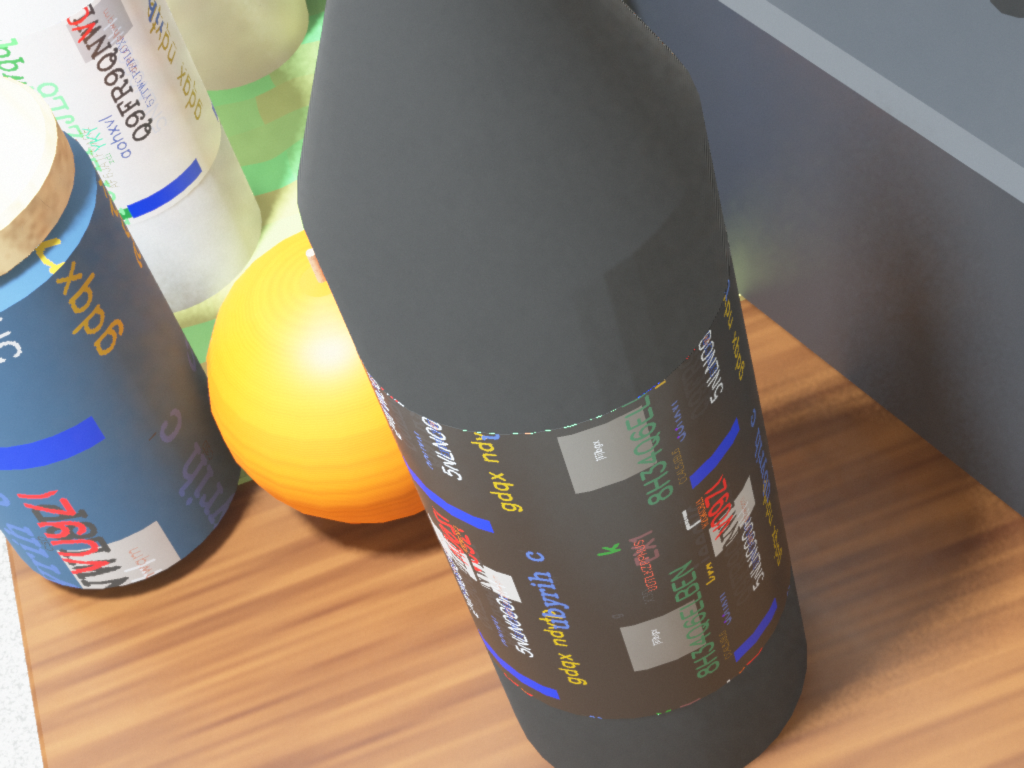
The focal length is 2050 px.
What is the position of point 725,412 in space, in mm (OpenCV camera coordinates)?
(42, 6, 404)

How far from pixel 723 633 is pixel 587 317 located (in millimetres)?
118

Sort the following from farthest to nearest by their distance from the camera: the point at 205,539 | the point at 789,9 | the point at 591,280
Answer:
the point at 789,9 → the point at 205,539 → the point at 591,280

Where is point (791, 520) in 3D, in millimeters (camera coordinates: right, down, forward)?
(73, 36, 534)

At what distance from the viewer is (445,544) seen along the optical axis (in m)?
0.439

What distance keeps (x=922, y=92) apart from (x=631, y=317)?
0.277 m

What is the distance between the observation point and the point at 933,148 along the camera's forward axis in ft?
1.443

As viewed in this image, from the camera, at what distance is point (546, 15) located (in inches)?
13.12

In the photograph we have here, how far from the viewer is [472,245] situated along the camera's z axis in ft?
1.133

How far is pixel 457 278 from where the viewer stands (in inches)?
13.74

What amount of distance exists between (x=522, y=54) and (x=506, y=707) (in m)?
0.230

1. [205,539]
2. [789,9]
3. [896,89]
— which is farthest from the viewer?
[789,9]

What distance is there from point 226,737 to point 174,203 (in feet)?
0.521

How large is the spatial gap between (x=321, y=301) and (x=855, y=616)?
15.5 centimetres

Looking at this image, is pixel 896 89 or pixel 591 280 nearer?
pixel 591 280

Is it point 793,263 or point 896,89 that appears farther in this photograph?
point 793,263

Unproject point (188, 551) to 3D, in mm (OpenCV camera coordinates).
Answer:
(-88, 46, 558)

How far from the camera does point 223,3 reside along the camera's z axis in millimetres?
650

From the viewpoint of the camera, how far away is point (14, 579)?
0.578m

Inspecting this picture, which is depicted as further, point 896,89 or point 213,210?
point 213,210

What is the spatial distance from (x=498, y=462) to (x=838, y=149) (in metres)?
0.137

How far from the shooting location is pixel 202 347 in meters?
0.612

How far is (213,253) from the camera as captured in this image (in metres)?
0.615
